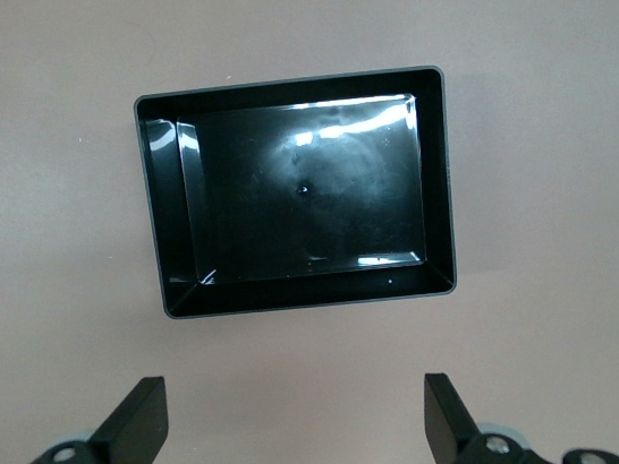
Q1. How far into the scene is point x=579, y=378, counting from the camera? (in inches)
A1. Maybe 23.2 in.

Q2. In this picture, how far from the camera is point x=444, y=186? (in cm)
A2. 46.3 cm, roughly.

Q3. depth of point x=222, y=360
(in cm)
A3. Somewhere near 60.8 cm.

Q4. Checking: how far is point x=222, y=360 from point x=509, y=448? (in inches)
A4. About 21.6 in, straight-line.

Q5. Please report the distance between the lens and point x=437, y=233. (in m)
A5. 0.514 m from the camera.

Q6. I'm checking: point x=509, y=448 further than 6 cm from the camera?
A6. Yes.

